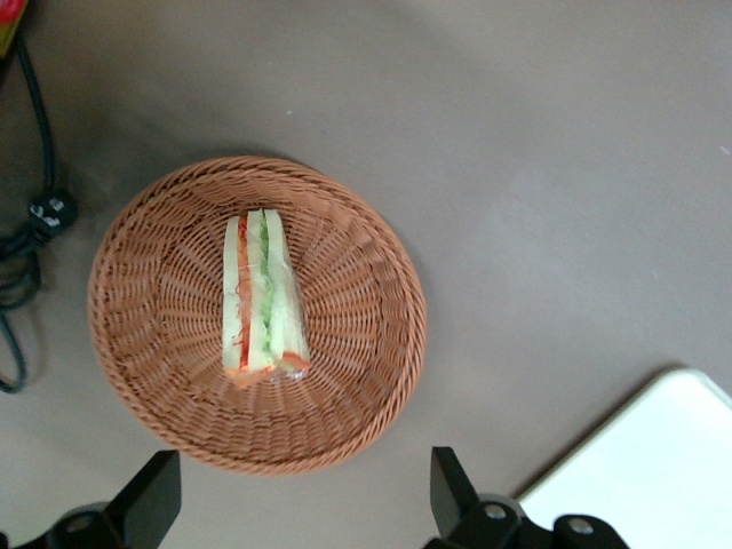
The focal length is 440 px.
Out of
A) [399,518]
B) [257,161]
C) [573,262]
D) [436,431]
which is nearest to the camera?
[257,161]

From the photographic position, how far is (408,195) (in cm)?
40.1

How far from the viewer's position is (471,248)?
0.413m

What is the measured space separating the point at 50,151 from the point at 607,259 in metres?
0.518

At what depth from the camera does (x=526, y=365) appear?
44.5 cm

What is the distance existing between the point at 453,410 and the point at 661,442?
0.727 feet

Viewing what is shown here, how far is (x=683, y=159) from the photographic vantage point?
38.9 centimetres

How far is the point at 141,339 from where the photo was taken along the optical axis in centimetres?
41.4

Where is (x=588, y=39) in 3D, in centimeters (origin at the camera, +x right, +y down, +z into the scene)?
(18.2, -19.9, 36.5)

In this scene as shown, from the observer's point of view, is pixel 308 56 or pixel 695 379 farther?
pixel 695 379

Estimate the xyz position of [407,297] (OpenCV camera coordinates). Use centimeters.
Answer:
(3.2, 1.5, 36.8)

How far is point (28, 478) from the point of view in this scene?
1.618 feet

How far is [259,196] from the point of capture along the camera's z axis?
0.387 metres

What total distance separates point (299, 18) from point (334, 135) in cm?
9.7

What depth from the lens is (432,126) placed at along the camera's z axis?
38.5cm

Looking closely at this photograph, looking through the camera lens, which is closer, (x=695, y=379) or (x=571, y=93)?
(x=571, y=93)

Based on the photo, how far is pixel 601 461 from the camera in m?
0.469

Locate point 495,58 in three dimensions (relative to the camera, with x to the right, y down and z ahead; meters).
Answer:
(0.106, -0.186, 0.370)

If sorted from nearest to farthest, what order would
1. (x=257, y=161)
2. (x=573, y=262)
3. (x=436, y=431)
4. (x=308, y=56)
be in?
(x=257, y=161), (x=308, y=56), (x=573, y=262), (x=436, y=431)

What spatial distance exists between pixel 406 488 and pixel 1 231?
18.97 inches

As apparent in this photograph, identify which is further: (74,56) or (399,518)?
(399,518)

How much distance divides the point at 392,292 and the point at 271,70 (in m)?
0.216

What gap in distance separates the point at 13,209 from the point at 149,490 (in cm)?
41.9
